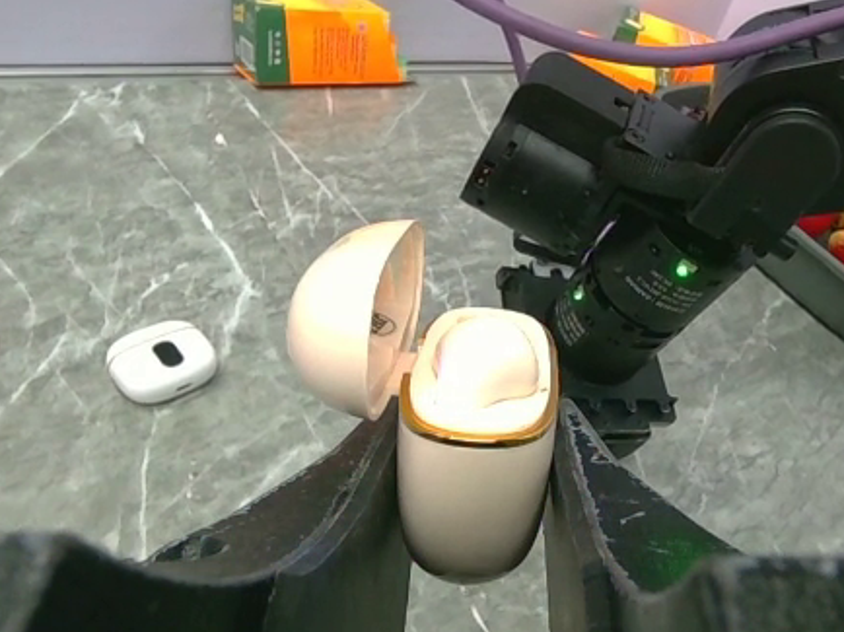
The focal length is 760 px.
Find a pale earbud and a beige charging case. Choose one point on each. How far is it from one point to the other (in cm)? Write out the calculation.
Pale earbud: pixel (487, 364), depth ~ 10.5 cm
Beige charging case: pixel (473, 450), depth ~ 9.8 cm
Difference across the image ~ 1.1 cm
Depth difference = 10.5 - 9.8 = 0.7 cm
Straight-line distance = sqrt(difference across the image**2 + depth difference**2) = sqrt(1.1**2 + 0.7**2) = 1.3 cm
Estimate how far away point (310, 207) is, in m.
0.58
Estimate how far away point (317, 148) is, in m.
0.63
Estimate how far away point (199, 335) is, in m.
0.43
